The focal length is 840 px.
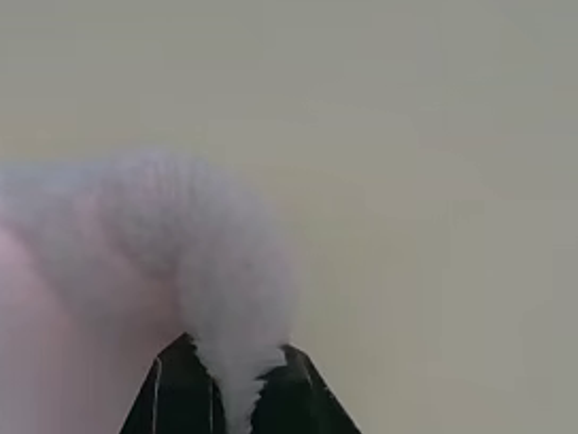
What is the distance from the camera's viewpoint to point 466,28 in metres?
0.215

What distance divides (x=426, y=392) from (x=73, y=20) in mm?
141

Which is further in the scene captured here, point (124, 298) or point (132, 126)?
point (132, 126)

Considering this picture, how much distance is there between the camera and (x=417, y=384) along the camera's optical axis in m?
0.163

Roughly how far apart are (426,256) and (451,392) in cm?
3.0

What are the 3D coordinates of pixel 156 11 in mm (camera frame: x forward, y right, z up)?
(230, -36, 55)

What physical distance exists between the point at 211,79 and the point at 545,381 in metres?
0.106

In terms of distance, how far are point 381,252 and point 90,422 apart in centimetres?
7.2

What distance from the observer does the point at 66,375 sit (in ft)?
0.480

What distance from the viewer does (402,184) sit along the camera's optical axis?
0.191 m

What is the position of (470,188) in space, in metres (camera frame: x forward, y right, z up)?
(0.188, 0.037, 0.006)

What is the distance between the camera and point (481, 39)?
21.2cm

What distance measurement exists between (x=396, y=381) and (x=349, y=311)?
18 mm

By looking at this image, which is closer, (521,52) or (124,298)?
(124,298)

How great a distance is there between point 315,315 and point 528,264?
43mm

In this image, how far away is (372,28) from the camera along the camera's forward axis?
0.715 ft

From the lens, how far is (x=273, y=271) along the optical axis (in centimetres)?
12.6

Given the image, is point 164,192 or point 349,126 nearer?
point 164,192

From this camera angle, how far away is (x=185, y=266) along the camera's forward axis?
0.425 feet

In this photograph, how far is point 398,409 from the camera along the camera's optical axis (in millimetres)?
161

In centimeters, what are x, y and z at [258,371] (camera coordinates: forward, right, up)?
(11.1, -0.4, -2.0)
